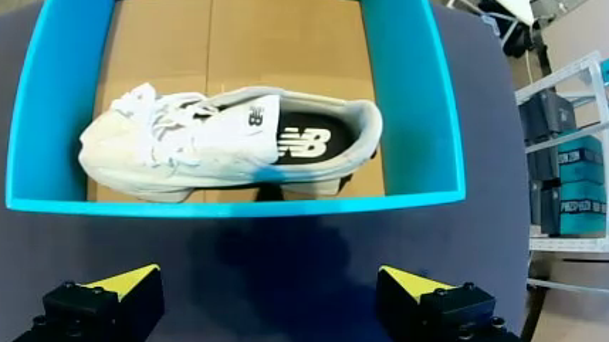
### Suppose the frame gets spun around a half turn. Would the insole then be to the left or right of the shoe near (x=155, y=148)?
left

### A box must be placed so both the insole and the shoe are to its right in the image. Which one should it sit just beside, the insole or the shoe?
the shoe

